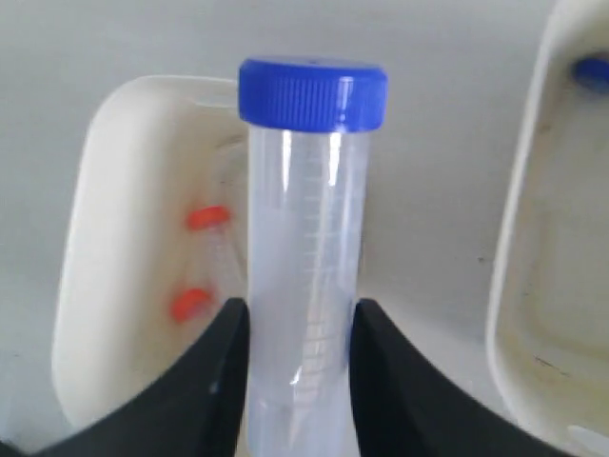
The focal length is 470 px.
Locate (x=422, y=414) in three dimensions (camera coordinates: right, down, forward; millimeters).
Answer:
(18, 31, 70)

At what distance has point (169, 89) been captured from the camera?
32.1cm

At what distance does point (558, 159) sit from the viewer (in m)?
0.340

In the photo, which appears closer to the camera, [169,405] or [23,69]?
[169,405]

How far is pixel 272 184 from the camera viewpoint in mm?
117

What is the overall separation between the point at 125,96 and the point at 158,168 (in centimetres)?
6.8

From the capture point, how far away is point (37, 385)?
514 mm

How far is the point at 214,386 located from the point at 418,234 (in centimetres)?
31.4

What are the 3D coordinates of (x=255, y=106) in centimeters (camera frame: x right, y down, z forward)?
(-1.0, -2.3, 10.3)

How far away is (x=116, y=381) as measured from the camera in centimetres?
35.4

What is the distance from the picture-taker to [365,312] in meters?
0.108

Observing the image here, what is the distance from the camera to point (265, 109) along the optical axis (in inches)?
4.00

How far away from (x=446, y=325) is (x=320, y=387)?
0.841 feet

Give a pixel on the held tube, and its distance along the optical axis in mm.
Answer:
(307, 239), 121 mm

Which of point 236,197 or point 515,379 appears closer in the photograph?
point 515,379

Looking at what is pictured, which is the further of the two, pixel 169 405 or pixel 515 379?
pixel 515 379

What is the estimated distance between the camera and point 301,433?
13.5 centimetres

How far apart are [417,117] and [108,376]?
0.308 metres
